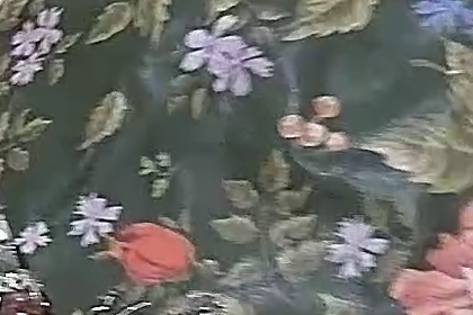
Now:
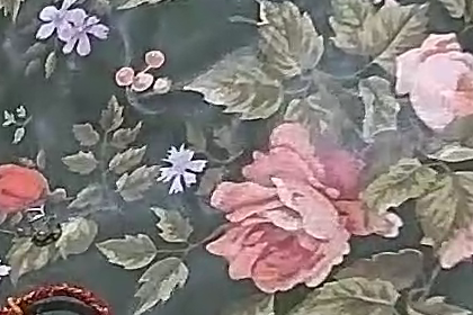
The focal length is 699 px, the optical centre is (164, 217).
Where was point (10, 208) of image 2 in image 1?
[148, 280]
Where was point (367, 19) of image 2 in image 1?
out of view
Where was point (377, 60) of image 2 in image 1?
out of view
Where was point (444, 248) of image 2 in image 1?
out of view
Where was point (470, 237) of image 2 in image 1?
out of view
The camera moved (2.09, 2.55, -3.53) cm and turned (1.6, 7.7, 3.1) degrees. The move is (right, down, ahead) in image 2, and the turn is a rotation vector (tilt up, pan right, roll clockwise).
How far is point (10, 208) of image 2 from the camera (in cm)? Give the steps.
Same point in image 1: (148, 280)
Lens distortion: small
With the camera's turn undone = (148, 280) rotated by (-1.6, -7.7, -3.1) degrees = (57, 304)
Disparity in y = 304 - 208 = 96 px
Pixels from centre = 304 - 217 = 87 px
Depth = (focal length × move down - pixels from centre × move ahead) / disparity = (699 × 2.55 - 87 × (-3.53)) / 96 = (1782.45 - (-307.11)) / 96 = 2089.56 / 96 = 21.8 cm
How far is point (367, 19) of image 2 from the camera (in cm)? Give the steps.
Same point in image 1: out of view, so can't triangulate
Depth by eye ≈ 21.6 cm
